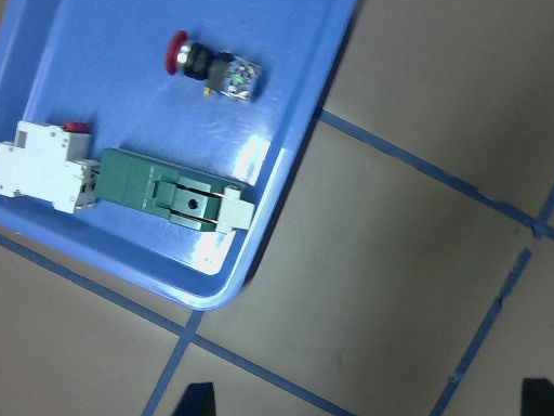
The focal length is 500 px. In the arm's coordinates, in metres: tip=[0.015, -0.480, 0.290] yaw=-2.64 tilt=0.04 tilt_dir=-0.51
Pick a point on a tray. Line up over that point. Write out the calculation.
Tray: at (92, 18)
Spot straight below the gripper: (348, 248)
Error right in the picture ≈ -0.223 m
Error up in the picture ≈ 0.208 m
Picture right, in the arm's axes = (cos(yaw), sin(yaw)) = (cos(-2.64), sin(-2.64)) = (-0.877, -0.481)
Picture up, in the arm's axes = (-sin(yaw), cos(yaw)) = (0.481, -0.877)
Move = error right × picture right + error up × picture up = -0.223 × (-0.877, -0.481) + 0.208 × (0.481, -0.877) = (0.296, -0.075) m
Goal = tip + move = (0.015, -0.480) + (0.296, -0.075) = (0.311, -0.555) m
Distance to move = √(0.296² + (-0.075)²) = 0.305 m
Lined up before moving (within 0.02 m)? 0.305 ≥ 0.02, so no
